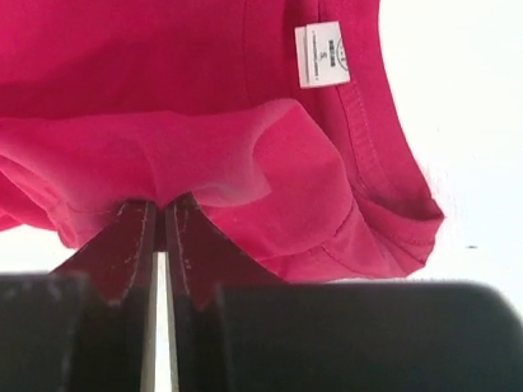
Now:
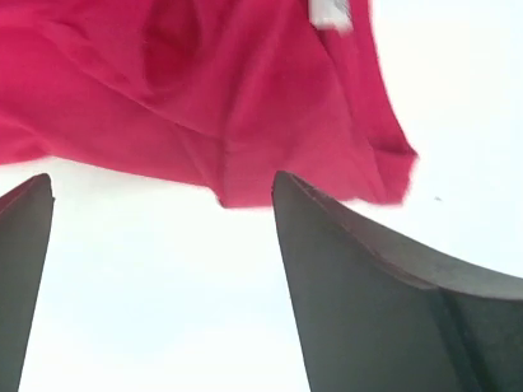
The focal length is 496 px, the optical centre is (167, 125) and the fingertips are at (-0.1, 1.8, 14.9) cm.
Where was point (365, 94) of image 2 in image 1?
[378, 146]
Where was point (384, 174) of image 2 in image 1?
[405, 241]
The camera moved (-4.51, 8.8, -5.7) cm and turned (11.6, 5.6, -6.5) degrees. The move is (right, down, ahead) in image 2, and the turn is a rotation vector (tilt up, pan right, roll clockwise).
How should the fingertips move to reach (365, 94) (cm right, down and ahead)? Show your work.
Match in image 1: (378, 146)
Lens distortion: small
Corrected for the turn = (378, 146) rotated by (-11.6, -5.6, 6.5) degrees = (319, 267)
Parallax in y = 267 - 94 = 173 px
Pixels from centre = 267 - 125 = 142 px
Depth = (focal length × move down - pixels from centre × move ahead) / parallax = (496 × 8.8 - 142 × (-5.7)) / 173 = (4364.8 - (-809.4)) / 173 = 5174.2 / 173 = 29.9 cm
Right of the camera = (x - centre x) × depth / focal length = (365 - 167) × 29.9 / 496 = 11.9 cm
Down from the camera = (y - centre y) × depth / focal length = (94 - 125) × 29.9 / 496 = -1.9 cm
Offset = (right, down, depth) - fingertips = (11.9, -1.9, 29.9) - (-0.1, 1.8, 14.9) = (12.0, -3.7, 15.0) cm
Between the fingers? no
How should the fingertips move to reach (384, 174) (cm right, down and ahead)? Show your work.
Match in image 1: (405, 241)
Lens distortion: small
Corrected for the turn = (405, 241) rotated by (-11.6, -5.6, 6.5) degrees = (343, 372)
Parallax in y = 372 - 174 = 198 px
Pixels from centre = 372 - 125 = 247 px
Depth = (focal length × move down - pixels from centre × move ahead) / parallax = (496 × 8.8 - 247 × (-5.7)) / 198 = (4364.8 - (-1407.9)) / 198 = 5772.7 / 198 = 29.2 cm
Right of the camera = (x - centre x) × depth / focal length = (384 - 167) × 29.2 / 496 = 12.8 cm
Down from the camera = (y - centre y) × depth / focal length = (174 - 125) × 29.2 / 496 = 2.9 cm
Offset = (right, down, depth) - fingertips = (12.8, 2.9, 29.2) - (-0.1, 1.8, 14.9) = (12.9, 1.1, 14.3) cm
Between the fingers? no
